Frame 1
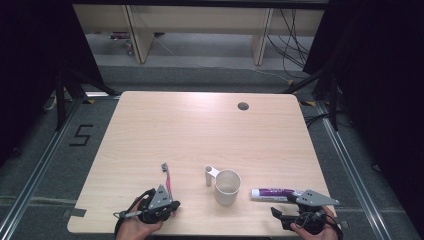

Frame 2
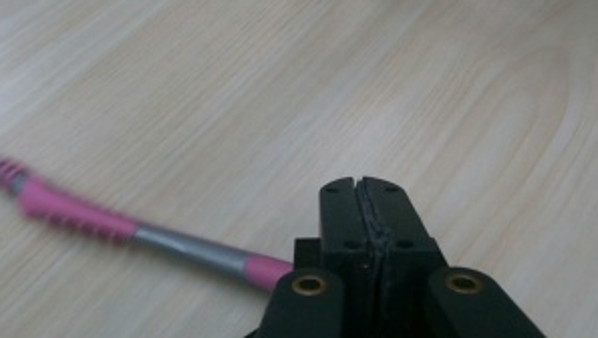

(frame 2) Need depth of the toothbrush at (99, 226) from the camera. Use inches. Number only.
5.0

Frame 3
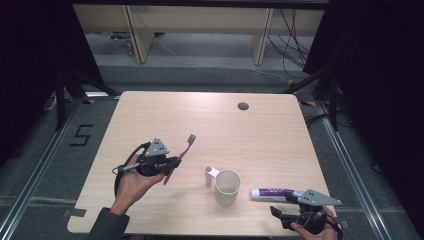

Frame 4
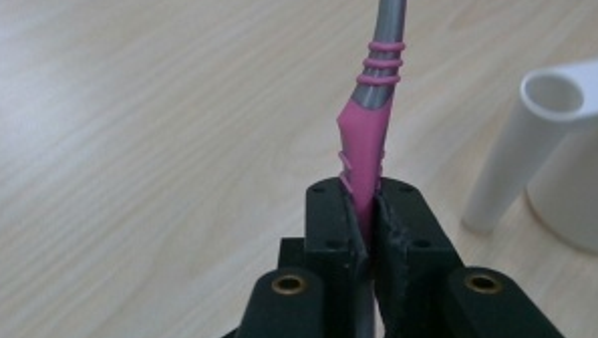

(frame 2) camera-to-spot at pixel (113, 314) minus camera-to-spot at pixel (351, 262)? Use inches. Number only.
1.6

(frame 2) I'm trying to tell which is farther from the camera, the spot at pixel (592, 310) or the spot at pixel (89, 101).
spot at pixel (89, 101)

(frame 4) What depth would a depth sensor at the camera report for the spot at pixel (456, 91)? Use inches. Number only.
11.0

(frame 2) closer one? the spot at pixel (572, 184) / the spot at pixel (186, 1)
spot at pixel (572, 184)

